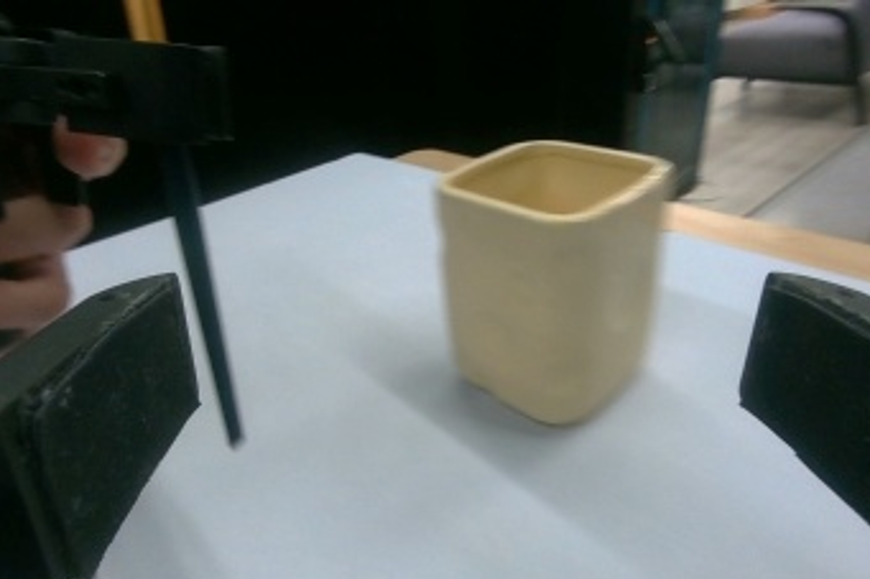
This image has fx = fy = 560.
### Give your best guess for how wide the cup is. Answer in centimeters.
9.9 centimeters

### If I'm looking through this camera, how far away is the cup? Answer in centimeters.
23.3 centimeters

